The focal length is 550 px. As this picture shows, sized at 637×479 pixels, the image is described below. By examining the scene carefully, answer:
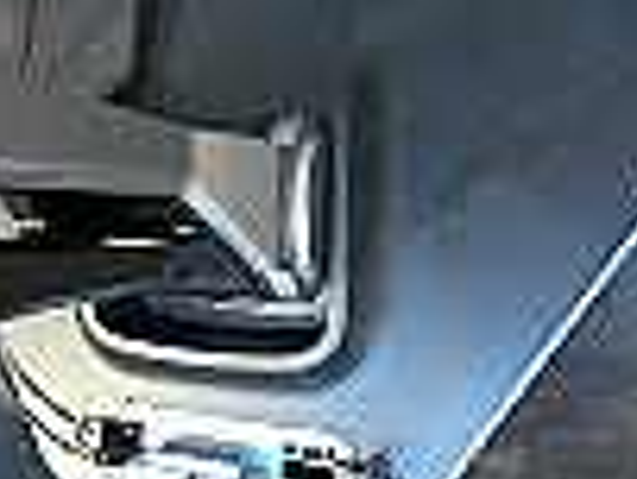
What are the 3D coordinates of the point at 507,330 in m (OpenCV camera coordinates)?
(0.127, 0.062, 0.382)

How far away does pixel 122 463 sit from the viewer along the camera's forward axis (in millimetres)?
437

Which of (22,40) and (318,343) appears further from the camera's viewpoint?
(22,40)

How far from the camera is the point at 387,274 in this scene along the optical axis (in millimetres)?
404

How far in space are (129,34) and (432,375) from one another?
0.38 m

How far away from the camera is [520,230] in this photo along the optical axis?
0.39 metres

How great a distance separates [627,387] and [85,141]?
2.167 feet

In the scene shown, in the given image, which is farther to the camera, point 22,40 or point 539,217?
point 22,40

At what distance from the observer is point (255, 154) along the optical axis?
11.87 inches

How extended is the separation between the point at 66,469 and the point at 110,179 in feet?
1.13

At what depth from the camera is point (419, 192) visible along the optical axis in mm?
403

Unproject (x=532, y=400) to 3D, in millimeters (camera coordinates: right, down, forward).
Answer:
(250, 189, 664)

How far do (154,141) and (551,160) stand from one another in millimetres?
274

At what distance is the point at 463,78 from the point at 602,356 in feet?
1.36

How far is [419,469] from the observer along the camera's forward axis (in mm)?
389

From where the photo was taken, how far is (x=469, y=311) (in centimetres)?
38.9

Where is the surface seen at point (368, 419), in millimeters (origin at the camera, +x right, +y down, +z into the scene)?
(36, 129, 399)

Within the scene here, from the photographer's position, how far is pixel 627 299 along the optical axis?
2.118ft

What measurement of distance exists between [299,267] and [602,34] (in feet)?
0.84

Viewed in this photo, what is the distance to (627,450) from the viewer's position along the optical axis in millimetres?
648
